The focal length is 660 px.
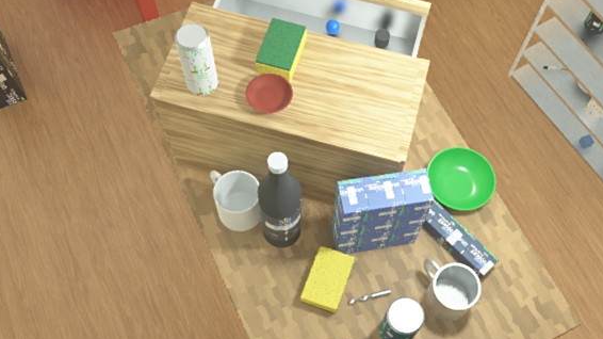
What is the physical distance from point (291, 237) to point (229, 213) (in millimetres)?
125

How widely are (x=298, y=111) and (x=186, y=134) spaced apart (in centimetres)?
23.1

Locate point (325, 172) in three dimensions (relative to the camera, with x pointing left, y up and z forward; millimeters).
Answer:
(-44, -5, 1225)

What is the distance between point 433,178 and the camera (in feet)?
4.46

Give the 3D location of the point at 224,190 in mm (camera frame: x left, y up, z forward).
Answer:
(151, -41, 1320)

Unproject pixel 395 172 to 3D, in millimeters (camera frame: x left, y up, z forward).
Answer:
(-164, -4, 1148)

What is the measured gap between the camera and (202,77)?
1115 millimetres

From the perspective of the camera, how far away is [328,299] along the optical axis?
122.9 cm

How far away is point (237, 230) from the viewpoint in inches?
52.09

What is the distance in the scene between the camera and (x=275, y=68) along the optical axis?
1.16m

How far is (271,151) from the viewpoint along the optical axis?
121.4 cm

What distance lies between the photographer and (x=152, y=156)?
2362 mm

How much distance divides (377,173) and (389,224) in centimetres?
9.8

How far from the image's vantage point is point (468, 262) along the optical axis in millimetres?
1263

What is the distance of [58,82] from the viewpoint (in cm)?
249.3

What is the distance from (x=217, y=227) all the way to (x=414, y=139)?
0.46 m

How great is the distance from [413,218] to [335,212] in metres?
0.15
